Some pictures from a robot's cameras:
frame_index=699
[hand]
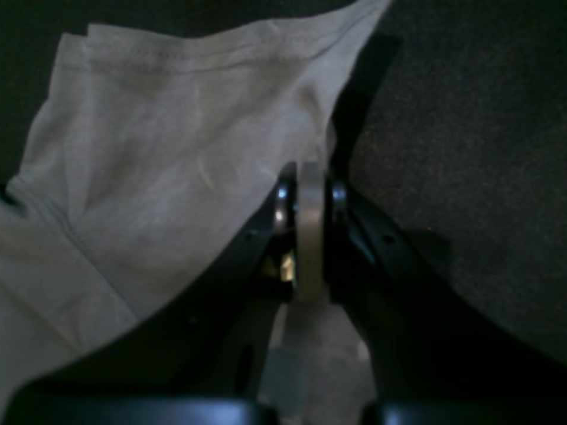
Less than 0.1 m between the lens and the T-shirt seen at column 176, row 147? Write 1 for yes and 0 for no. 0
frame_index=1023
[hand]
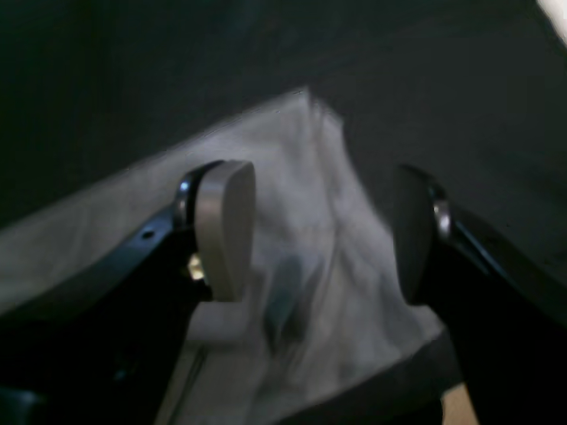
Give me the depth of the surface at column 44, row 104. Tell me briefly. 0.282 m, roughly.
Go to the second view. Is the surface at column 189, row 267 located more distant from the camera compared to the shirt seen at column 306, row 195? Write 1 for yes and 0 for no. 0
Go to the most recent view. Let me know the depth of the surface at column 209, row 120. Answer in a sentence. I'd estimate 0.272 m.
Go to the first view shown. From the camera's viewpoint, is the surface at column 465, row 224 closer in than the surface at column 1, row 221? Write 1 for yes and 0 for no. 1
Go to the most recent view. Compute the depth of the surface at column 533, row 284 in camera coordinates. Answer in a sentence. I'd say 0.057 m.
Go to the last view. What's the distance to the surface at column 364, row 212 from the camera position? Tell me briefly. Approximately 0.249 m.
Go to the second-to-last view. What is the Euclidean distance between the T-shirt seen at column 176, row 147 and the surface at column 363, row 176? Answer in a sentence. That's roughly 0.084 m.
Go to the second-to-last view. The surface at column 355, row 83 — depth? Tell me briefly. Estimated at 0.137 m.
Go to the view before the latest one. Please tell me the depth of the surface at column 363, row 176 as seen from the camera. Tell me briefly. 0.138 m.
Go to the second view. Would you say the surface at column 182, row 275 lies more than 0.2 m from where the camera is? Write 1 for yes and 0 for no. 0
